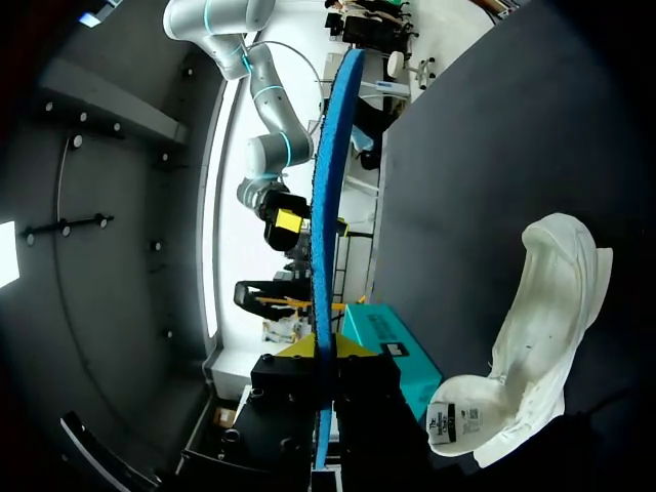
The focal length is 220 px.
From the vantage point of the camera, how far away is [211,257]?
9.515 ft

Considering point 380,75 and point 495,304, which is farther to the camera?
point 380,75

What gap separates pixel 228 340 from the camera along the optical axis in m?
3.356

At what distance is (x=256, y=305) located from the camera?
2.364 metres

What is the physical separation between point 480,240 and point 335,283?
9.816 feet

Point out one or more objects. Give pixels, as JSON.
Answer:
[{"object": "small printed tag", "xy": [447, 420]}]

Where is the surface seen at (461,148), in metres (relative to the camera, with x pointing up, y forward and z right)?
(0.199, 0.323, 0.260)

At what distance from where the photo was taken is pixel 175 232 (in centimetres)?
263.2

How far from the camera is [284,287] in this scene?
2.518 meters

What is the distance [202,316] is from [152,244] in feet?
4.308

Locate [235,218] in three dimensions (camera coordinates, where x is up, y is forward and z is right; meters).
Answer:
(0.488, 3.017, -1.361)

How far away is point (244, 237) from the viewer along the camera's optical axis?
3060mm

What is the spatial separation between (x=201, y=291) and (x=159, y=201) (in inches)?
58.87

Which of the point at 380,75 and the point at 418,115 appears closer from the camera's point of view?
the point at 418,115

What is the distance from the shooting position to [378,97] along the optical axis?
2772 mm

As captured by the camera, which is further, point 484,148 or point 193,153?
point 193,153

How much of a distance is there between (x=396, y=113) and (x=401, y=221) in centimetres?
287.0

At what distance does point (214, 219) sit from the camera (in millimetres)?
2940
